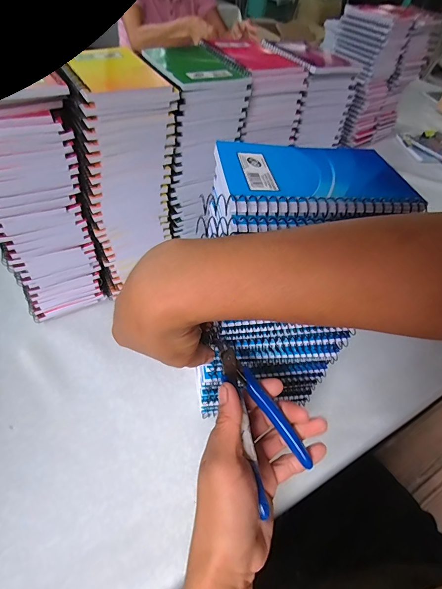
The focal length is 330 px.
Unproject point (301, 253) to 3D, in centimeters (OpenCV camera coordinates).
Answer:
(3.9, -2.0, 16.0)

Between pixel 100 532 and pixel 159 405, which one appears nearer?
pixel 100 532

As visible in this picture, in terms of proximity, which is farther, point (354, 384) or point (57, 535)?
point (354, 384)

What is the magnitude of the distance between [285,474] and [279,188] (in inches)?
8.58

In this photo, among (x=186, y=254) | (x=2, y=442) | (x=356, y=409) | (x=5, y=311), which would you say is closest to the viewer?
(x=186, y=254)

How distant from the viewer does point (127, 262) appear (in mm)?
453

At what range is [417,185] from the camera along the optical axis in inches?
35.29

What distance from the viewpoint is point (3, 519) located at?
1.027 ft

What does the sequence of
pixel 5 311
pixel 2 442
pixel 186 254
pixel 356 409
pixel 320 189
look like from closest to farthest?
pixel 186 254 < pixel 320 189 < pixel 2 442 < pixel 356 409 < pixel 5 311

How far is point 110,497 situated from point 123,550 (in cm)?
4.6

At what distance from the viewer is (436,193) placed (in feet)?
2.84

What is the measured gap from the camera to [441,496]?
95.2 cm

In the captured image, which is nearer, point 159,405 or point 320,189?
point 320,189

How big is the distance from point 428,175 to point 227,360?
2.939 ft

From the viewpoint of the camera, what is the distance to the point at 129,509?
32.4 cm

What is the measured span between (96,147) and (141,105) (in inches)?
2.34

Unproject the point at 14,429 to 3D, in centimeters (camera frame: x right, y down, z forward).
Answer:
(-22.8, 14.9, 36.6)

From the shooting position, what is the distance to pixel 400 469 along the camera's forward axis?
100.2 centimetres

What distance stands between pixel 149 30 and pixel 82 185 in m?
0.94

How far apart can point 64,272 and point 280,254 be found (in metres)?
0.36

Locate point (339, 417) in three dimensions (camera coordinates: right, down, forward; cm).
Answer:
(14.6, 15.1, 40.7)

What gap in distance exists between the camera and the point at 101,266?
17.90 inches

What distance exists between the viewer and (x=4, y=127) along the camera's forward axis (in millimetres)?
296
